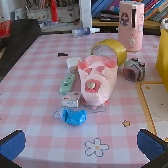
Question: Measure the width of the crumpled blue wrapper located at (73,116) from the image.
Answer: 27 millimeters

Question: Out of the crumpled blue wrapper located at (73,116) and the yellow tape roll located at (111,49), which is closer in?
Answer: the crumpled blue wrapper

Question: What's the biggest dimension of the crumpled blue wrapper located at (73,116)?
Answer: 48 millimeters

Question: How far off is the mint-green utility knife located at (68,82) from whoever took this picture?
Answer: 402 millimeters

